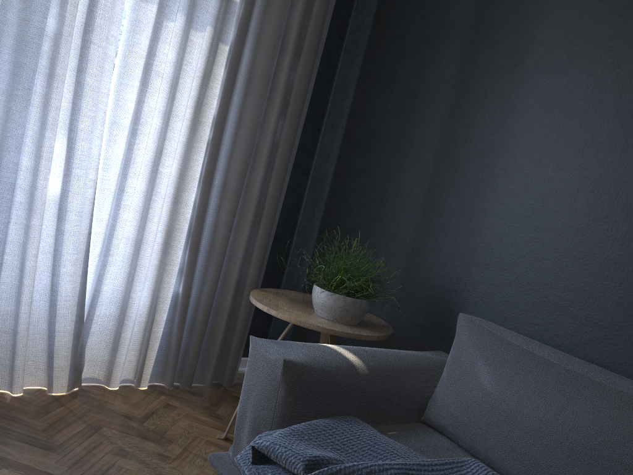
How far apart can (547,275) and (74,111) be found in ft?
5.98

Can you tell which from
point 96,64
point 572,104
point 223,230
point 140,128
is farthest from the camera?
point 223,230

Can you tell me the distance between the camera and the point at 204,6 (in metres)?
2.29

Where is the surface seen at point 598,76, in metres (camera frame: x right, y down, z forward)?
(0.96, -0.58, 1.86)

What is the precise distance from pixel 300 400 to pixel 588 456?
740 millimetres

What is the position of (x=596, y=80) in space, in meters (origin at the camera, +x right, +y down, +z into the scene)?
(0.95, -0.56, 1.87)

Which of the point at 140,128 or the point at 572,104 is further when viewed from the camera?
the point at 140,128

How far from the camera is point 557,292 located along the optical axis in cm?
186

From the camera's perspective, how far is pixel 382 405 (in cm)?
171

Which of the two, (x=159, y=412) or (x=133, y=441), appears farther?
(x=159, y=412)

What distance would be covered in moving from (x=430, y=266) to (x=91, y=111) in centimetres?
148

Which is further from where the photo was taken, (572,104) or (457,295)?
(457,295)

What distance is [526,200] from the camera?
2.00 m

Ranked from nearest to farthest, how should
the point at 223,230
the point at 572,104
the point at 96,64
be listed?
1. the point at 572,104
2. the point at 96,64
3. the point at 223,230

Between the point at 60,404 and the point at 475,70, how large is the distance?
84.7 inches

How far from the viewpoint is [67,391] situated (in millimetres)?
2267

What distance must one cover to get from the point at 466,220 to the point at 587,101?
0.60m

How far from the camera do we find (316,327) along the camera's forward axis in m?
1.93

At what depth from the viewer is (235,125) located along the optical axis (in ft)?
8.32

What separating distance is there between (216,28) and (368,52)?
84 centimetres

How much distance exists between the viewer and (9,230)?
80.6 inches

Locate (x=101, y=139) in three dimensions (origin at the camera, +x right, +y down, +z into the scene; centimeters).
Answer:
(-86, -43, 219)

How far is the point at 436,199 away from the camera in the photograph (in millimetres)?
2333
